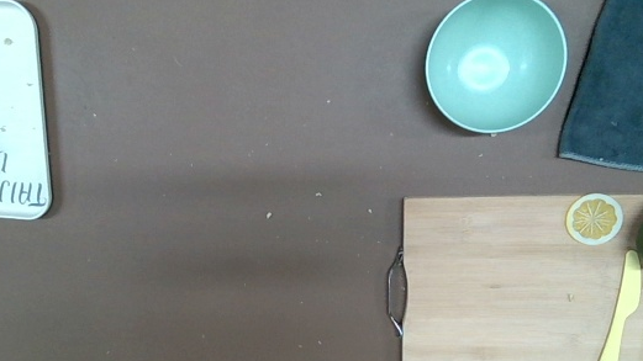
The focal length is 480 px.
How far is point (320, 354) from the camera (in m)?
0.622
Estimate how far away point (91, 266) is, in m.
0.635
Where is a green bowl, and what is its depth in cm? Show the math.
Location: (497, 52)
Endpoints: (448, 13), (544, 108)
Size in pixels = sqrt((544 - 448)^2 + (108 - 13)^2) = 135 px
Actual size ≈ 13.3 cm
Distance from the camera = focal length * actual size / size in pixels = 480 * 13.3 / 135 = 47.3 cm
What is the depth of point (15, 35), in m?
0.570
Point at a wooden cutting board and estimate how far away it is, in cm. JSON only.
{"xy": [511, 301], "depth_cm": 56.0}
